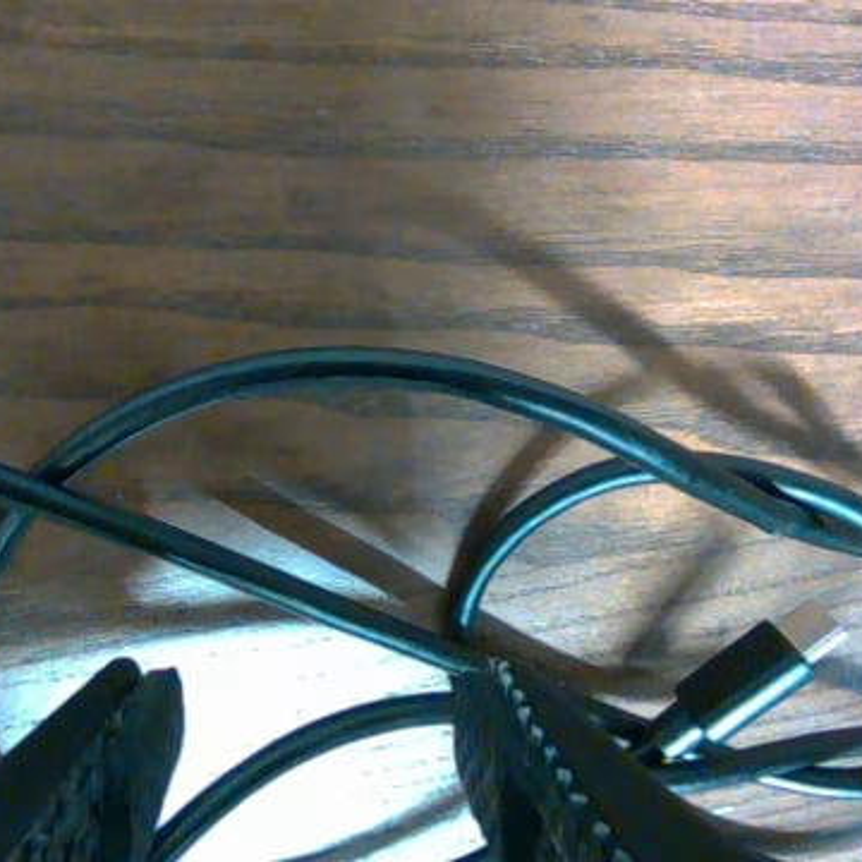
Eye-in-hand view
How far are the tips of the gripper jaws from the small plug at column 760, row 669? Report lengths in inches.
2.8 in

